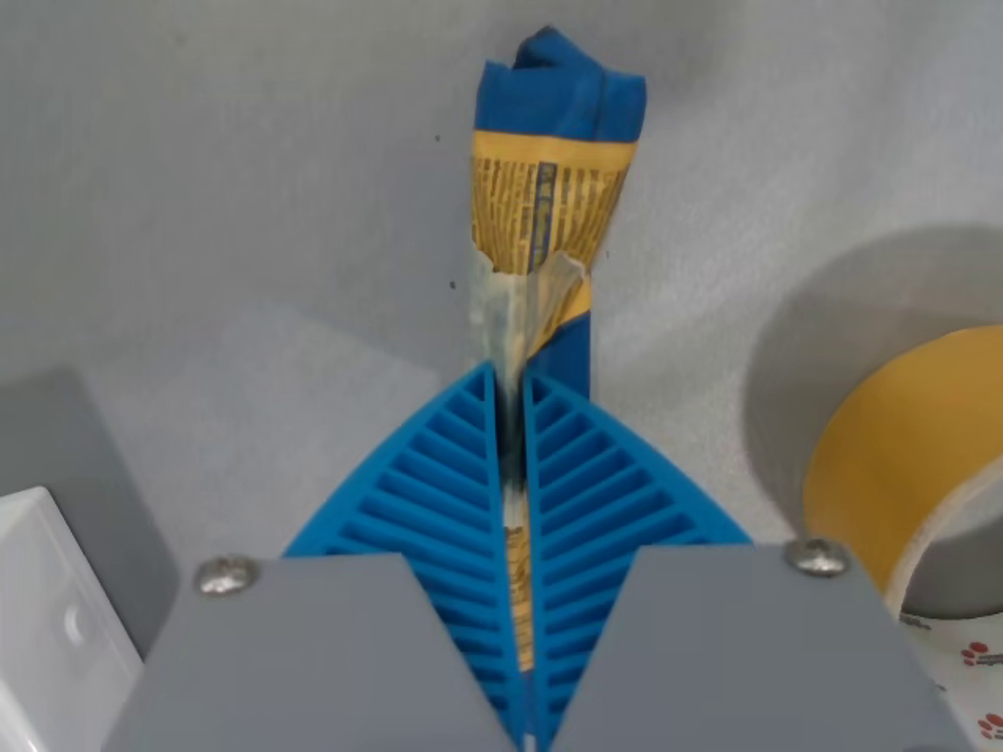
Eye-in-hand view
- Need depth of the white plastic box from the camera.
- 210 mm
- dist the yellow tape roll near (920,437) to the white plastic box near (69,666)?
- 188 mm
